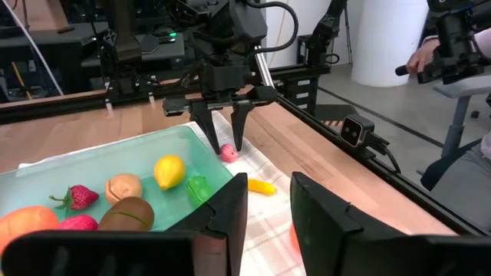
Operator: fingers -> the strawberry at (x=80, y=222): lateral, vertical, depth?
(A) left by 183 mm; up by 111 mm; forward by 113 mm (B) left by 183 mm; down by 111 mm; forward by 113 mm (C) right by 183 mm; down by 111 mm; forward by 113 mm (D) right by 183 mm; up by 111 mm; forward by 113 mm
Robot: B
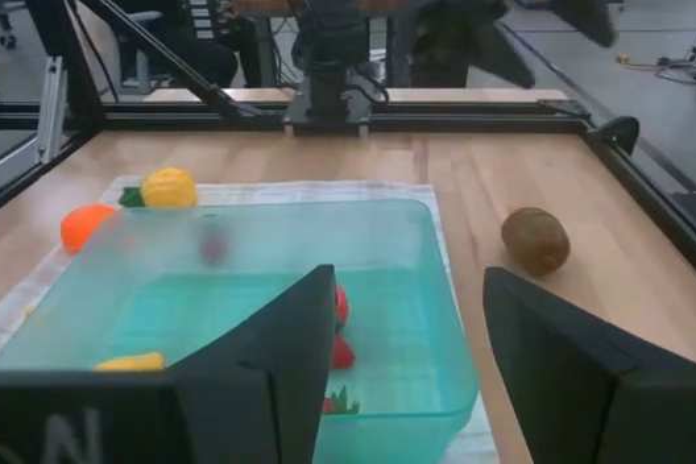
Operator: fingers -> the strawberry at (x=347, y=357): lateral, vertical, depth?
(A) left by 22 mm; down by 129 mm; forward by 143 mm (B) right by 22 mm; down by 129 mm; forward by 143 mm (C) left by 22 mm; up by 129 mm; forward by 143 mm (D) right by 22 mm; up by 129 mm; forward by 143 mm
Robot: A
